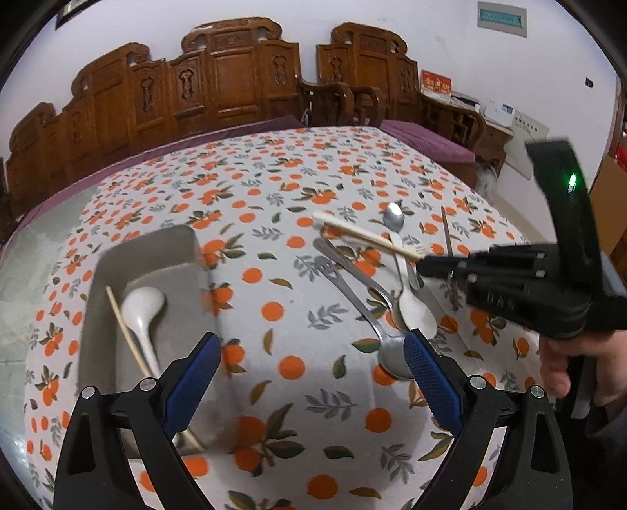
Seen from the camera, of the grey tray at 118,259 and the pale chopstick at 125,334 the further one is the grey tray.
Seen from the camera, of the white spoon at 139,314 and the spot at 258,271 the further one is the spot at 258,271.
Seen from the camera, of the spot at 318,456 and the orange-print cloth at 298,188 the further one is the orange-print cloth at 298,188.
Seen from the camera, of the spot at 262,334 and the spot at 403,458 the further one is the spot at 262,334.
Seen from the camera, of the spot at 502,320 and the spot at 204,410 the further one is the spot at 502,320.
